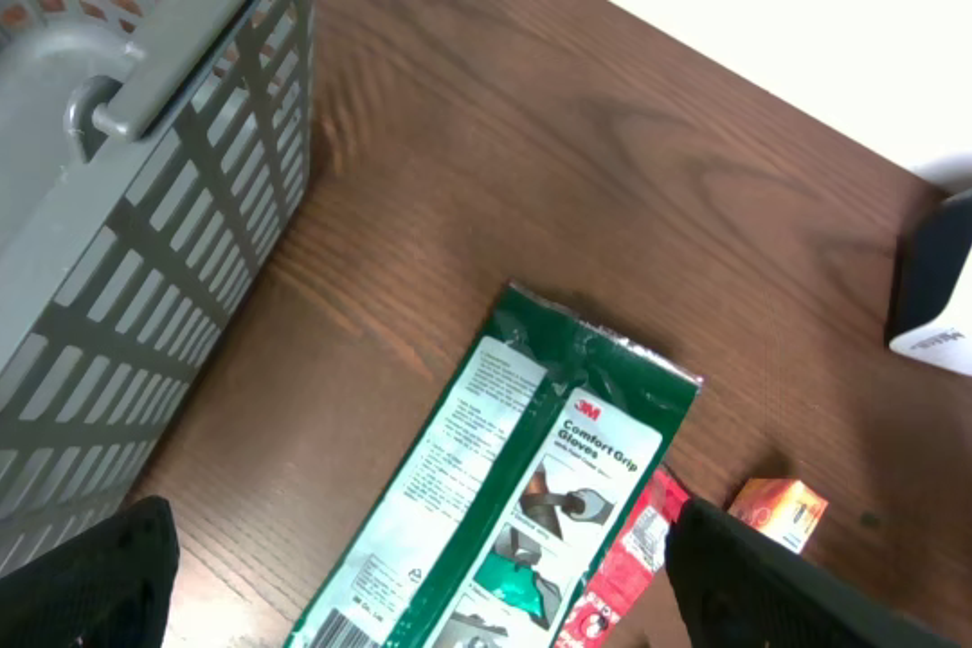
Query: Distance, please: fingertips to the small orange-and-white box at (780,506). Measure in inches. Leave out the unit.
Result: 13.8
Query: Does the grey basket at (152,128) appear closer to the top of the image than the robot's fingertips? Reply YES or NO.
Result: YES
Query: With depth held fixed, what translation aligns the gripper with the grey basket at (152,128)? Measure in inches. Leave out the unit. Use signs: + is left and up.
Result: (3.0, 1.9)
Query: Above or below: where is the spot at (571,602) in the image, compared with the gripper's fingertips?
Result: below
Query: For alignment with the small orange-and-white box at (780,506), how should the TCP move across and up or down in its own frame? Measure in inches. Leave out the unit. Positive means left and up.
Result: (-8.7, -7.2)
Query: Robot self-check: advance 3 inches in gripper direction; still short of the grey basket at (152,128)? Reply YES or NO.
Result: YES
